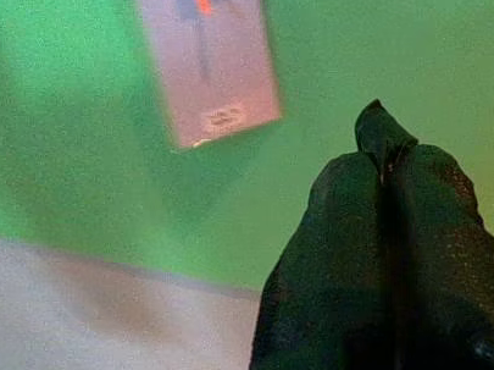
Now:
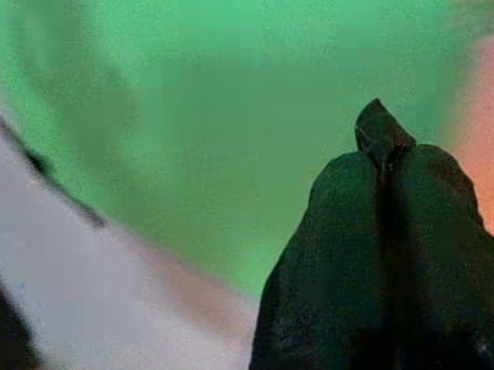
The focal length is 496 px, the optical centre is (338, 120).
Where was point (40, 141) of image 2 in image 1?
out of view
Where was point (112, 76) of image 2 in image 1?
out of view
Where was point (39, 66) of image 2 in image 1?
out of view
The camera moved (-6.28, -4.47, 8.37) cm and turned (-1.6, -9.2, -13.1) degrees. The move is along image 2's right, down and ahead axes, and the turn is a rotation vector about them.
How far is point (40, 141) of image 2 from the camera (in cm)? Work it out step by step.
Match in image 1: out of view, so can't triangulate
Depth by eye ≈ 35.8 cm
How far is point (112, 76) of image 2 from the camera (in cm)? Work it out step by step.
Match in image 1: out of view, so can't triangulate
Depth by eye ≈ 27.0 cm
